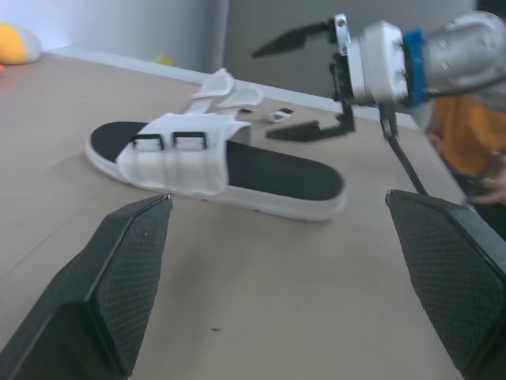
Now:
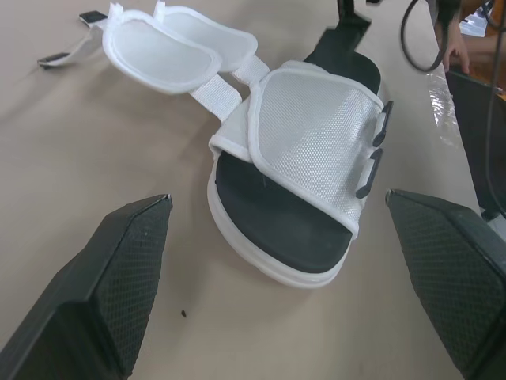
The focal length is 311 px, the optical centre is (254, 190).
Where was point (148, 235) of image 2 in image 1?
on the gripper
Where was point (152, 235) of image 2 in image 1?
on the gripper
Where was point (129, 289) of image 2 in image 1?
on the gripper
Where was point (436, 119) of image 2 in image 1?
out of view
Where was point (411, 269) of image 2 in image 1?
on the gripper
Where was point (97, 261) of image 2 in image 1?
on the gripper
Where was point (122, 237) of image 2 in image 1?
on the gripper
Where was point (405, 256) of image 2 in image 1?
on the gripper
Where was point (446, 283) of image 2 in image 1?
on the gripper
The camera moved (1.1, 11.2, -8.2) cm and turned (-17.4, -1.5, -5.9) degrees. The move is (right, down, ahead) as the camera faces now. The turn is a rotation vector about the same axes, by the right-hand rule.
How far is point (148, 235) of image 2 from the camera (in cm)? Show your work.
In image 1: it moves with the camera, so can't triangulate
Depth by eye ≈ 7.9 cm
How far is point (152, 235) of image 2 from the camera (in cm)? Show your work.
In image 1: it moves with the camera, so can't triangulate
Depth by eye ≈ 8.3 cm
